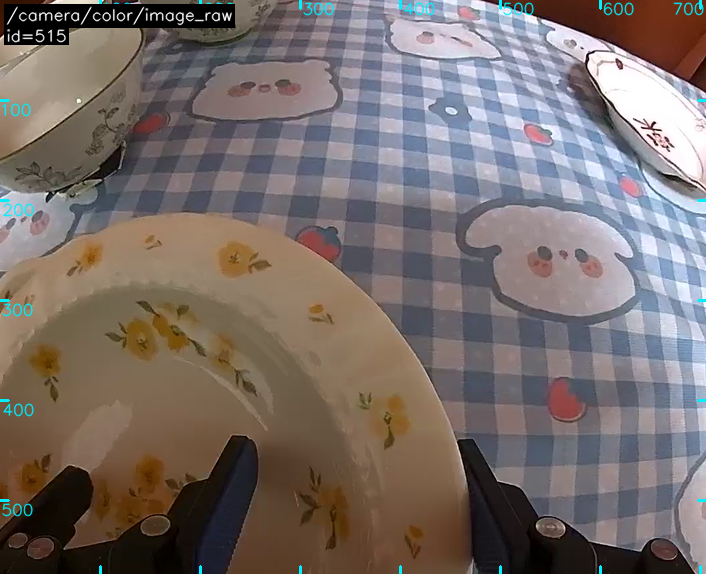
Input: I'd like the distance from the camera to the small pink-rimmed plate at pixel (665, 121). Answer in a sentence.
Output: It's roughly 291 millimetres from the lens.
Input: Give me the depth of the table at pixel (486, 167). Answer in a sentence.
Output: That's 233 millimetres.
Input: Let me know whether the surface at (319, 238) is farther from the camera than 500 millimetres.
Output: no
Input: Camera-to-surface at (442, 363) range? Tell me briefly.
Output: Looks like 176 millimetres.
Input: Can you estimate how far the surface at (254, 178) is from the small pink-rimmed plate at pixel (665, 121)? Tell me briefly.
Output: Just about 383 millimetres.
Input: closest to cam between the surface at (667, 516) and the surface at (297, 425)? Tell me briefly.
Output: Going with the surface at (297, 425).
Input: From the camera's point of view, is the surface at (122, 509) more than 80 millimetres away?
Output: yes
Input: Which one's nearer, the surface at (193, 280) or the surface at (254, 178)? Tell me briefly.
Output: Looks like the surface at (193, 280).
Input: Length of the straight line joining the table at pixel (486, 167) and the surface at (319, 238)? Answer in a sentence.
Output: I get 114 millimetres.
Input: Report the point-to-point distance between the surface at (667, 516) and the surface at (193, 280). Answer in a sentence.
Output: The distance is about 253 millimetres.
